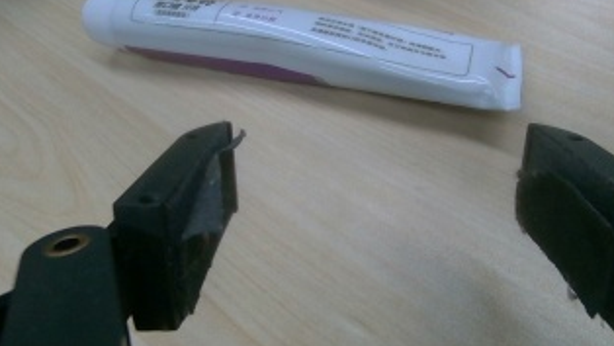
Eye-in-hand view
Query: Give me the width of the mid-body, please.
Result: approx. 0.024 meters
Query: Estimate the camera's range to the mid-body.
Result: approx. 0.167 meters
